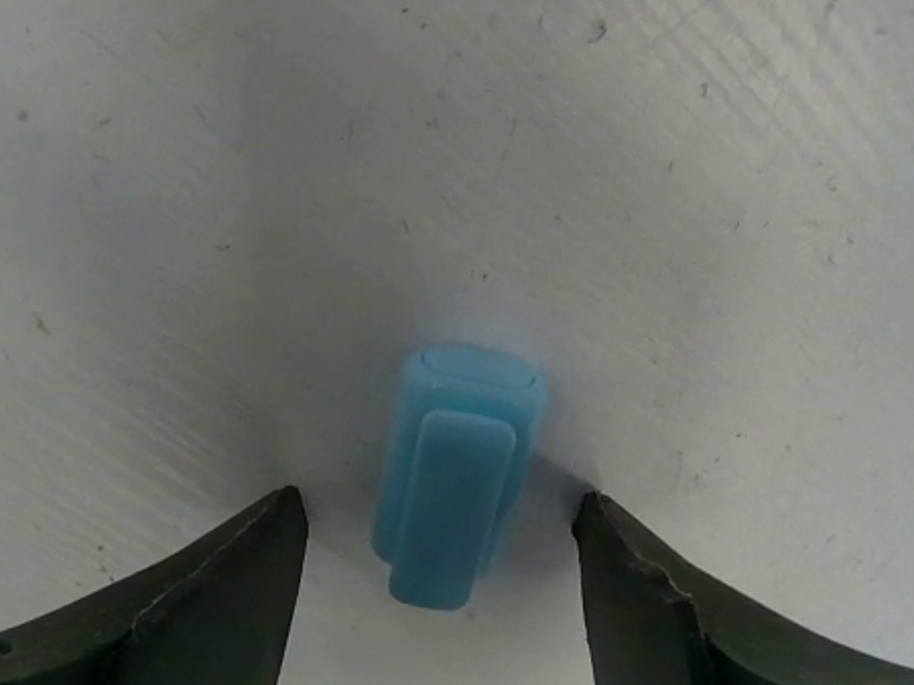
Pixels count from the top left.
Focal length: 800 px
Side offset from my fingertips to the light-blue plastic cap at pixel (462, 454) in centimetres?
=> right 0.5
